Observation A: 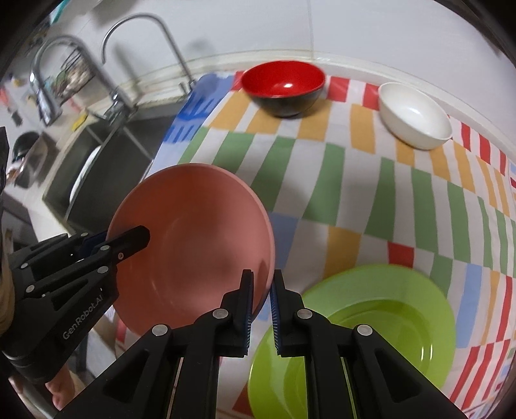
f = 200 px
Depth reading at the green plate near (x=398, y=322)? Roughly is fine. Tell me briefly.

The green plate near (x=398, y=322) sits about 5 inches away.

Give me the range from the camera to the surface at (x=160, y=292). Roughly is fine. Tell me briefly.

6 inches, roughly.

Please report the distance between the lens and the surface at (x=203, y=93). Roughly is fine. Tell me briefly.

Around 12 inches.

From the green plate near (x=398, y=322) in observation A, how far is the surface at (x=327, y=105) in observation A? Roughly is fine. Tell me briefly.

I'd say 12 inches.

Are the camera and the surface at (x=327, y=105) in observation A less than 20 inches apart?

yes

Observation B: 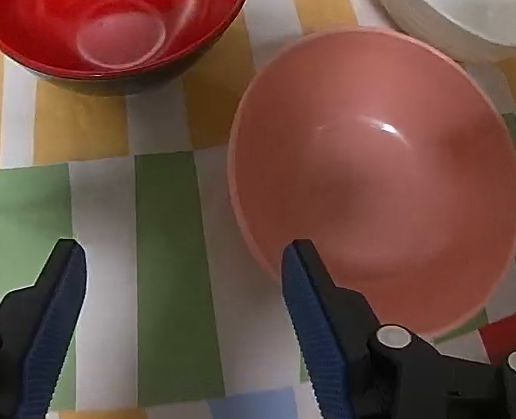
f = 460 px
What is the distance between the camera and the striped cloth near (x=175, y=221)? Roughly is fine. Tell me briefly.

Its depth is about 8 inches.

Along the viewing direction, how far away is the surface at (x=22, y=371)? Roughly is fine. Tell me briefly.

3 inches from the camera.

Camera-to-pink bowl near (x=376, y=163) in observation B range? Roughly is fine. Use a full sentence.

The camera is 8 inches from the pink bowl near (x=376, y=163) in observation B.

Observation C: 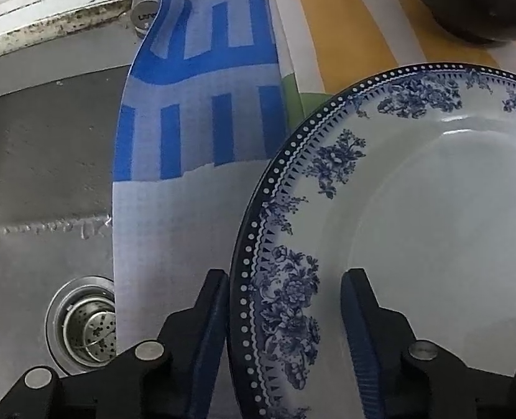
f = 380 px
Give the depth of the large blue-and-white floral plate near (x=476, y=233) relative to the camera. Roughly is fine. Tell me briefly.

The depth is 5 inches.

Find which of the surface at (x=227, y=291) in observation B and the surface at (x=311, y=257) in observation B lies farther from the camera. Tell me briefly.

Farther: the surface at (x=227, y=291) in observation B

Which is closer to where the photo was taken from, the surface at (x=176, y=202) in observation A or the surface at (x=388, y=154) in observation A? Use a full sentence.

The surface at (x=176, y=202) in observation A is the nearer one.

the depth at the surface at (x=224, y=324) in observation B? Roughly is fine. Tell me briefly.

The depth is 7 inches.

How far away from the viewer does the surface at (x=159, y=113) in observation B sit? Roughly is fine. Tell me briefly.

Somewhere near 8 inches.

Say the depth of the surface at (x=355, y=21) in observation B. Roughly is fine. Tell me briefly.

I'd estimate 10 inches.

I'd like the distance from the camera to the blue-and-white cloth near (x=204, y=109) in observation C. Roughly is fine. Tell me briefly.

It's 7 inches away.

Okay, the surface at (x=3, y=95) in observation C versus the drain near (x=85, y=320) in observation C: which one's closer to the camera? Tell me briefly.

The surface at (x=3, y=95) in observation C is in front.

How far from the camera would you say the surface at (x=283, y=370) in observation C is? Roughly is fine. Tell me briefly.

Close to 4 inches.

